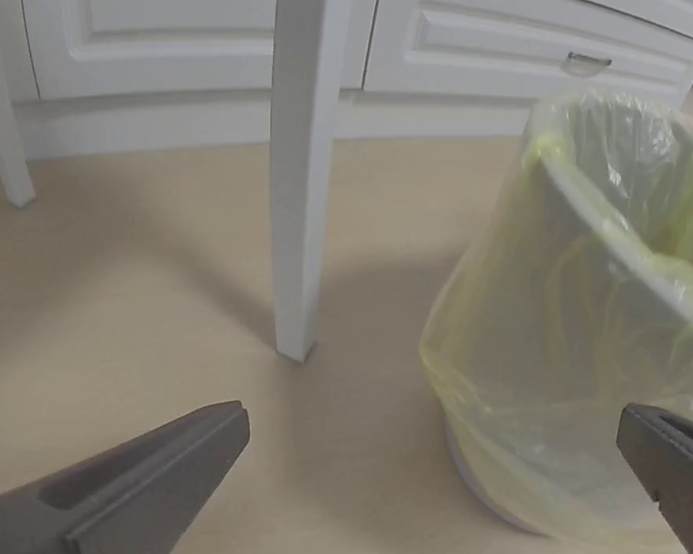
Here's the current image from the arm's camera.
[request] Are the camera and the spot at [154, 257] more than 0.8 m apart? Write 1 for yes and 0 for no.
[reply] 0
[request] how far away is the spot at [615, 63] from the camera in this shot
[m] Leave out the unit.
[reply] 0.569
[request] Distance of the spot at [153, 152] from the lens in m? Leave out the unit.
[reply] 0.508
